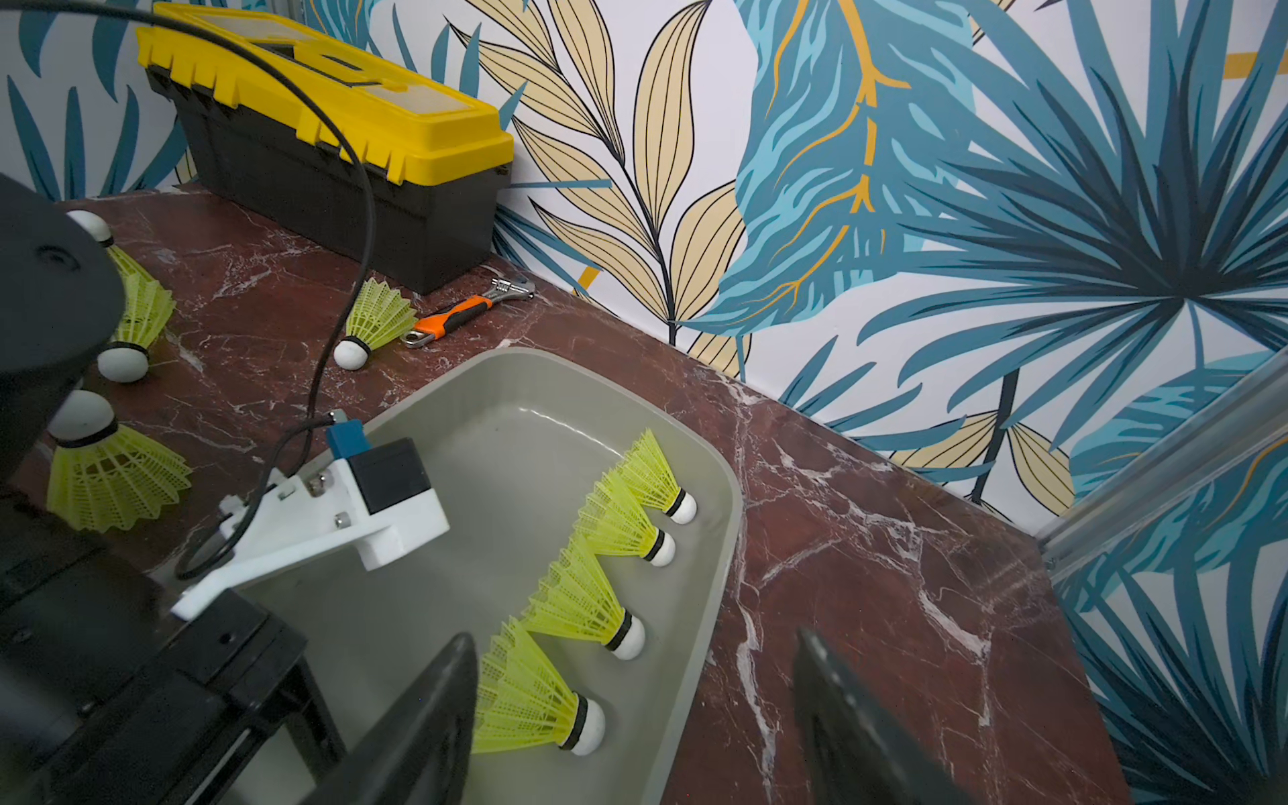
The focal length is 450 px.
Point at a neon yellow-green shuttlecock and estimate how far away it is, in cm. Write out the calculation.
Position in the image: (614, 529)
Opposite edges: (595, 553), (644, 512)
Span in the image = sqrt((644 - 595)^2 + (553 - 512)^2) = 64 px
Actual span: about 4.6 cm
Distance = focal length * actual span / span in the image = 450 * 4.6 / 64 = 32.3 cm
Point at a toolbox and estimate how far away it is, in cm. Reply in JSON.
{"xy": [431, 143], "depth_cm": 44.4}
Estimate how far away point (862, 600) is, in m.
0.404
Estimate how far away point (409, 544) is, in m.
0.192
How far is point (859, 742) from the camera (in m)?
0.068
